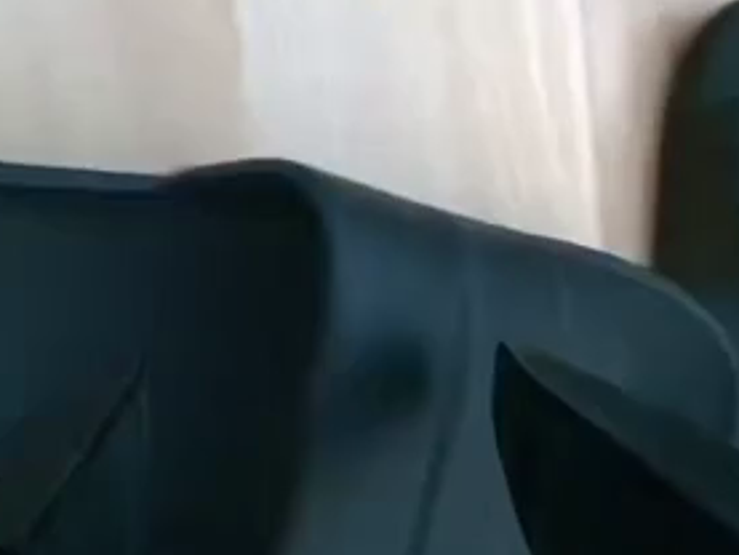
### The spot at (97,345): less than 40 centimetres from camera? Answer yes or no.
Yes

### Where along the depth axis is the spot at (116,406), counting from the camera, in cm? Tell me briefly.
In camera coordinates, the spot at (116,406) has a depth of 8 centimetres.

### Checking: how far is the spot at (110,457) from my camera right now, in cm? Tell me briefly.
The spot at (110,457) sits 8 centimetres from the camera.

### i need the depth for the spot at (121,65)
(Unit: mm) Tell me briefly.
The spot at (121,65) lies at roughly 284 millimetres from the camera.

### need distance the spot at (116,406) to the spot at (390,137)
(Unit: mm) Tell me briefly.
The real-world distance between the spot at (116,406) and the spot at (390,137) is approximately 274 millimetres.

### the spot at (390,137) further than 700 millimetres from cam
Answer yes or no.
No

